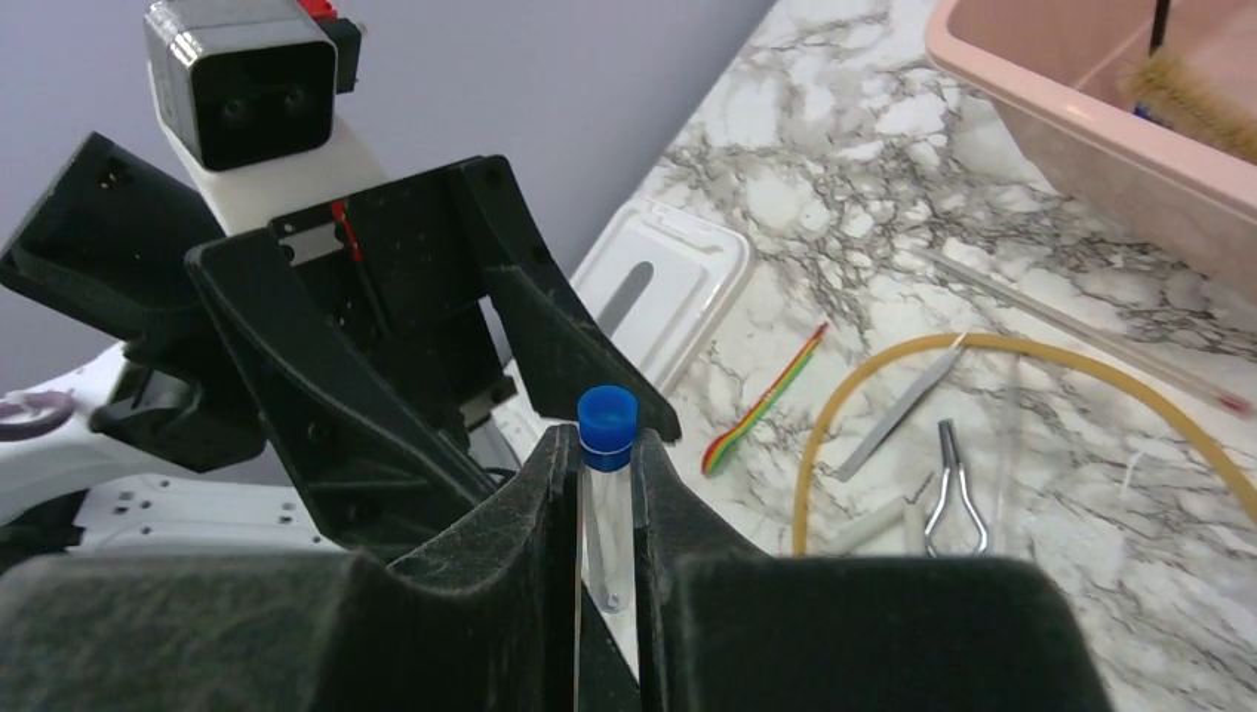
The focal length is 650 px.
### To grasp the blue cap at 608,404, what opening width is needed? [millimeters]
12

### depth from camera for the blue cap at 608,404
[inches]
5.5

